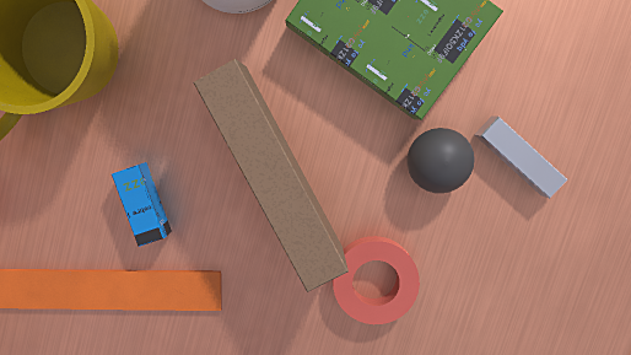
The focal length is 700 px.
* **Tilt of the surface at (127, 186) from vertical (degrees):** 90
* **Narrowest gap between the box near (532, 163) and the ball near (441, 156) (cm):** 0.9
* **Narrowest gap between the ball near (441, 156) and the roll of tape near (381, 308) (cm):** 4.2
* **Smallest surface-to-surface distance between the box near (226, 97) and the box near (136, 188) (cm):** 6.6
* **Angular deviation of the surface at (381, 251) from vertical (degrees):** 90
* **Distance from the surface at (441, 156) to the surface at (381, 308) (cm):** 11.3
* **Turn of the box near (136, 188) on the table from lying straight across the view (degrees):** 72
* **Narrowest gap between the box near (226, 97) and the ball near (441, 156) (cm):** 6.2
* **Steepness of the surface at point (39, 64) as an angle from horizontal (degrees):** 0
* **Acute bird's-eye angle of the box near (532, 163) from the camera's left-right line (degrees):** 42
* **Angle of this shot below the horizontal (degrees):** 84
